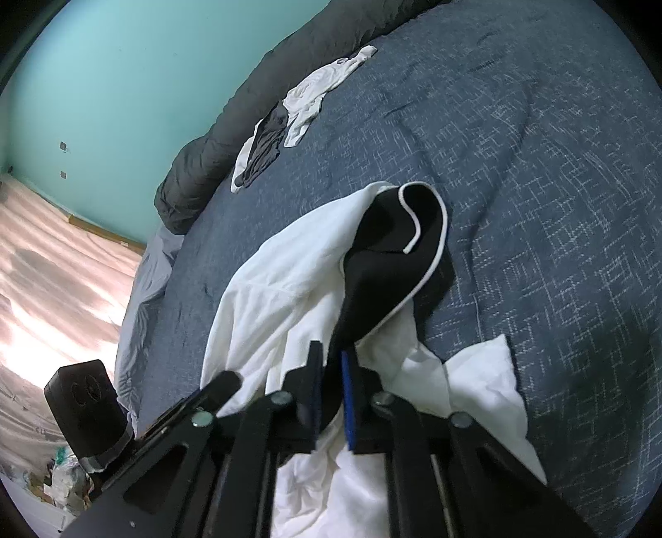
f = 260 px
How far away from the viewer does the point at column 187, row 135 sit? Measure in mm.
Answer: 981 millimeters.
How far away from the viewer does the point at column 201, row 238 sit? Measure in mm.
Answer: 794 millimeters.
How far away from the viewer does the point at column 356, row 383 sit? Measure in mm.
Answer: 90 millimeters.
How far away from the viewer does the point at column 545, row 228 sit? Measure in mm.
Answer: 105 millimeters.
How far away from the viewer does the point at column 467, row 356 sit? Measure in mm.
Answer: 119 millimeters.
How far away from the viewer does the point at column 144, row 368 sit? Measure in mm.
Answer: 795 millimeters.
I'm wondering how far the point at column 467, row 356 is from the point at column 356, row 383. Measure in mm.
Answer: 70 millimeters.
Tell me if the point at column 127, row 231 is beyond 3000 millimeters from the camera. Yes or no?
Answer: No.
